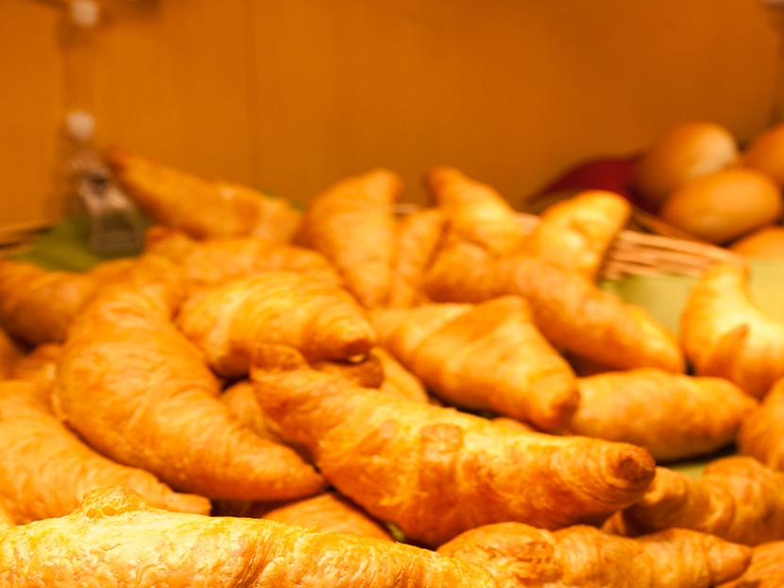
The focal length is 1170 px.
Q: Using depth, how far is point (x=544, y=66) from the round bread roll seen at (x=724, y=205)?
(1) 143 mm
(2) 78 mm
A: (1)
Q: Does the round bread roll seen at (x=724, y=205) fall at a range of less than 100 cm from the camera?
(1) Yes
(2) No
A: (1)
